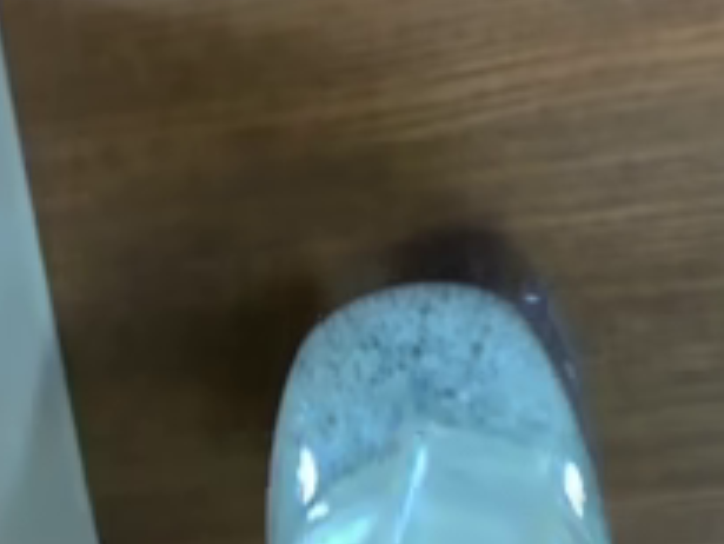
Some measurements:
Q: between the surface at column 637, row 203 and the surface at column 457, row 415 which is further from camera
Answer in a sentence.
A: The surface at column 637, row 203, it's more distant.
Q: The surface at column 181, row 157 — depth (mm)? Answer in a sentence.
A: That's 256 mm.
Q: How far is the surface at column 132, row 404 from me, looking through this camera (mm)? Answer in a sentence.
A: I'd say 265 mm.
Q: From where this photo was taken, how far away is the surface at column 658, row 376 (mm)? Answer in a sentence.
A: That's 245 mm.
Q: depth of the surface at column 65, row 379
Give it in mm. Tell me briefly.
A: Roughly 267 mm from the viewpoint.
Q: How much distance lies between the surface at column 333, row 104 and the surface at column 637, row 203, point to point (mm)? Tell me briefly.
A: Close to 68 mm.
